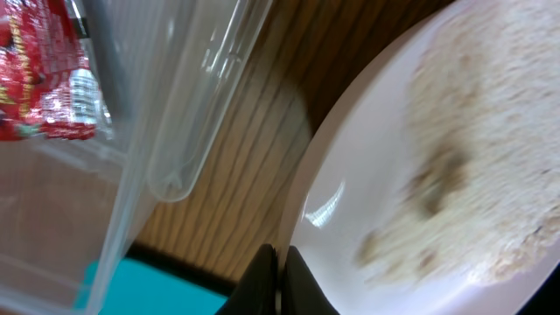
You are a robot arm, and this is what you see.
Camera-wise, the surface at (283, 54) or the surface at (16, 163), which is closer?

the surface at (283, 54)

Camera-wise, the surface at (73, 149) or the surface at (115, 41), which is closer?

the surface at (115, 41)

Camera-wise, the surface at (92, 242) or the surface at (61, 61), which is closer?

the surface at (61, 61)

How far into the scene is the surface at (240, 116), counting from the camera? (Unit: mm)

~182 mm

